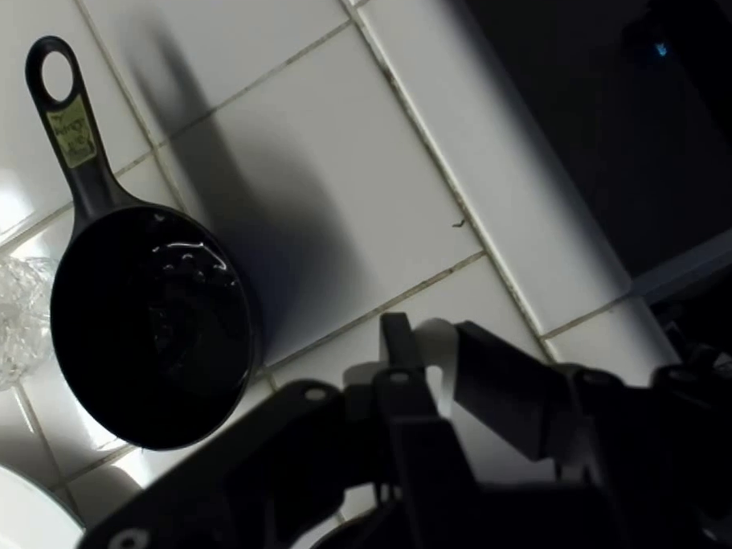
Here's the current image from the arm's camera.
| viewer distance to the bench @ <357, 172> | 25 cm. |
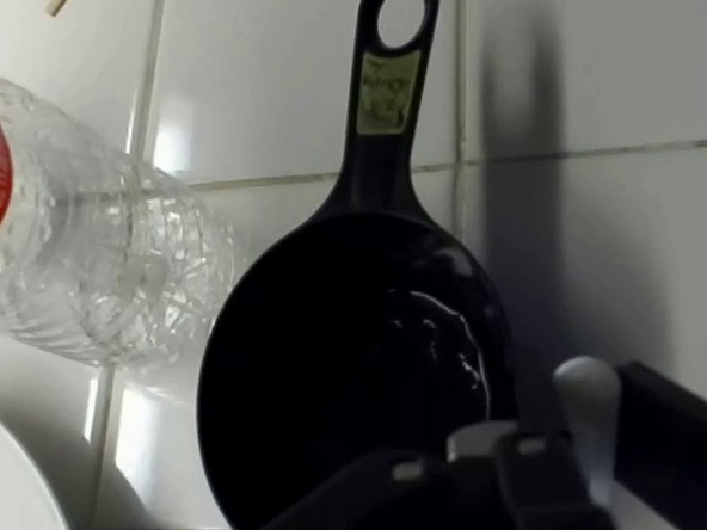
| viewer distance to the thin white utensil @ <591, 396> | 15 cm. |
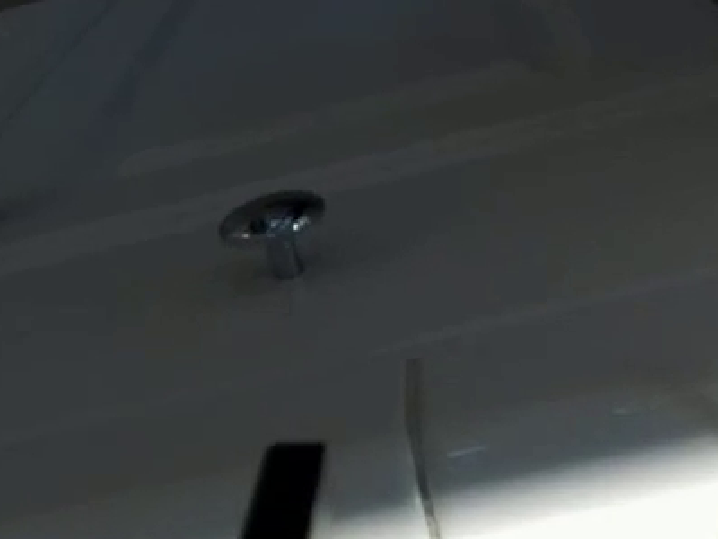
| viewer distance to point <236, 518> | 25 cm. |
